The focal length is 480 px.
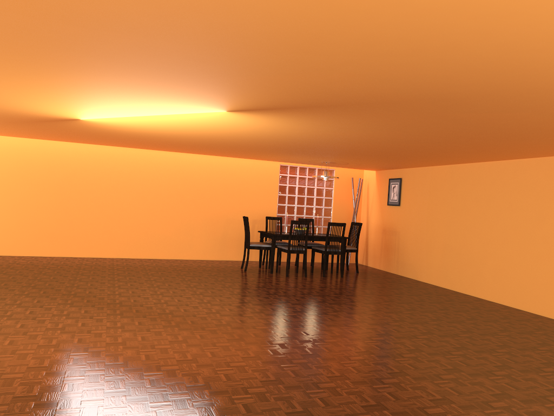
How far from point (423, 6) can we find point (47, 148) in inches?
270

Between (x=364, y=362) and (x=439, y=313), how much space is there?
2043 mm

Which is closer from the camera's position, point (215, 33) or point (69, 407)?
point (215, 33)

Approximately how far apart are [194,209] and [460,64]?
6210mm

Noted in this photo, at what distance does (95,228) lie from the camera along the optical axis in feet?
24.5

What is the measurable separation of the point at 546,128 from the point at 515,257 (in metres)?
2.37

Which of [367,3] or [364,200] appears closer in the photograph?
[367,3]

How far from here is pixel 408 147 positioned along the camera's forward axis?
17.0 ft

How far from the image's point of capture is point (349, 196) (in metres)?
8.90

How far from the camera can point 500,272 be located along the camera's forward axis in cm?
574

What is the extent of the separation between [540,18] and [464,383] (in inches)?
85.0

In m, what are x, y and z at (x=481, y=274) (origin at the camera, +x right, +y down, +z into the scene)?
(2.57, 0.84, 6.02)

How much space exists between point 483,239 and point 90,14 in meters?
5.44

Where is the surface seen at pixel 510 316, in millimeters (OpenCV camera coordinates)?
(2459, 1134, 5042)

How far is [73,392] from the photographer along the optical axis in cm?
244

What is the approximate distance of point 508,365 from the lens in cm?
334

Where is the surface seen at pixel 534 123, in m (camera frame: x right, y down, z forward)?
(1.85, -0.61, 3.46)

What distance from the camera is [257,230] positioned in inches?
328

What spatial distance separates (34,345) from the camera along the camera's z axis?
3.12m

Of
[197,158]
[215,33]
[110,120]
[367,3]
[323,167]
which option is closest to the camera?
[367,3]

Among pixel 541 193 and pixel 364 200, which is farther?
pixel 364 200

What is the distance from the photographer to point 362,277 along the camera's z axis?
7.23 metres

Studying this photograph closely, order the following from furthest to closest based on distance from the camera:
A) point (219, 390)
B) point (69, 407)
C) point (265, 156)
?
point (265, 156), point (219, 390), point (69, 407)
